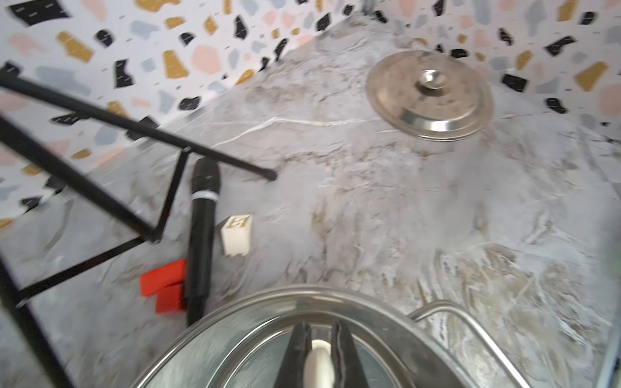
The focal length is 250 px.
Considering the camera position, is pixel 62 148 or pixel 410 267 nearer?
pixel 410 267

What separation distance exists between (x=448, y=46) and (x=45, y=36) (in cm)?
77.7

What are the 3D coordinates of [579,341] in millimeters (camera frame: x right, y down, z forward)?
(348, 177, 302)

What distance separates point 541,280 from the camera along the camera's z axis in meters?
0.34

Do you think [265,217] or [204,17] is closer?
[265,217]

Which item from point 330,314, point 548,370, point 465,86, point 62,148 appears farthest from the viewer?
point 465,86

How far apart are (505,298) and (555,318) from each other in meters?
0.06

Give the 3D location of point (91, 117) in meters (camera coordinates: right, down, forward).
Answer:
(-0.192, -0.063, 0.230)

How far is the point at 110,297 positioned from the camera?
1.150 ft

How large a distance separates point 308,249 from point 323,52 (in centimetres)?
46.2

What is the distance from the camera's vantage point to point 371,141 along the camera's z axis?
0.47m

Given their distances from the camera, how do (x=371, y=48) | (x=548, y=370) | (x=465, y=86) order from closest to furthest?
(x=548, y=370)
(x=465, y=86)
(x=371, y=48)

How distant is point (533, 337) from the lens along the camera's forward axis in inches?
12.04

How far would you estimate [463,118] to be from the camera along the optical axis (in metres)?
0.47

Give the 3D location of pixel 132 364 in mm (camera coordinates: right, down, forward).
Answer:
(-213, 192, 312)

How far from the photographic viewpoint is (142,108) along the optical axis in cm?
47.4

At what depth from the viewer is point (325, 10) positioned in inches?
24.70

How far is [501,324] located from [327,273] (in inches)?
9.33

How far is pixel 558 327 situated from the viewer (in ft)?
1.02

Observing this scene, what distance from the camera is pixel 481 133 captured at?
470 mm

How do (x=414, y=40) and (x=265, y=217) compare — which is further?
(x=414, y=40)

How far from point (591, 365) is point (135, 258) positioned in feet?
2.02

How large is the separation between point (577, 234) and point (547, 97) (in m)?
0.34
